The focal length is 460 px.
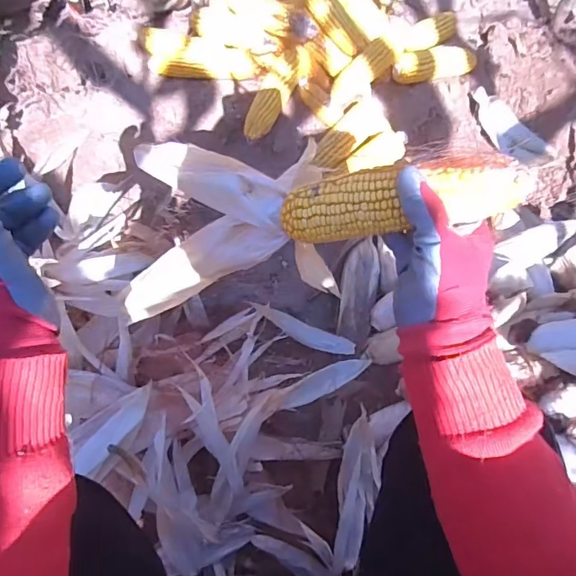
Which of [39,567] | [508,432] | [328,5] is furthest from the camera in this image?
[328,5]

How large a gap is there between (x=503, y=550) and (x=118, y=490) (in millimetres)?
494

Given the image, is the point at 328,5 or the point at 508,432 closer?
the point at 508,432

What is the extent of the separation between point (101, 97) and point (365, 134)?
483 mm

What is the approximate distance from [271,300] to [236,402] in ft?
0.691

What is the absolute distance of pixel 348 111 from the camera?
0.837m

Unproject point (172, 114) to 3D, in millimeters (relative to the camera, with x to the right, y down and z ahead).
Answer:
(-210, -315, 839)

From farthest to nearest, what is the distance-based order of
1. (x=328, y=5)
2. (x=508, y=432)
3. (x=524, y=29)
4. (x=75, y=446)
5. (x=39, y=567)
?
(x=524, y=29)
(x=328, y=5)
(x=75, y=446)
(x=508, y=432)
(x=39, y=567)

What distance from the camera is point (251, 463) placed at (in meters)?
0.686

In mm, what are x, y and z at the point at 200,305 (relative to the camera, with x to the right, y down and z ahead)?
(-152, 30, 805)

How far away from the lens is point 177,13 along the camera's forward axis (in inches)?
39.50

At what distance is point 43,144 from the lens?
846 mm

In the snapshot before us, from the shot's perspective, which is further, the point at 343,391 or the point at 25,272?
the point at 343,391

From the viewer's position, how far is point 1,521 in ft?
0.813

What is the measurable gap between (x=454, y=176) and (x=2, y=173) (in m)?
0.308

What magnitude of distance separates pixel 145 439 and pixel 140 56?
26.97 inches

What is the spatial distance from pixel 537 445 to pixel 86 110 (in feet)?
2.850

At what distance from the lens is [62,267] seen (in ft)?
2.376

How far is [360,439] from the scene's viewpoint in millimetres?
662

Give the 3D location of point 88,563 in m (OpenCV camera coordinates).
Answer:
(-0.163, 0.225, 0.378)

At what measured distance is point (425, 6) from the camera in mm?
1053

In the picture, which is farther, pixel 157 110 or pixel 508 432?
pixel 157 110

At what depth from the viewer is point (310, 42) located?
2.844 ft
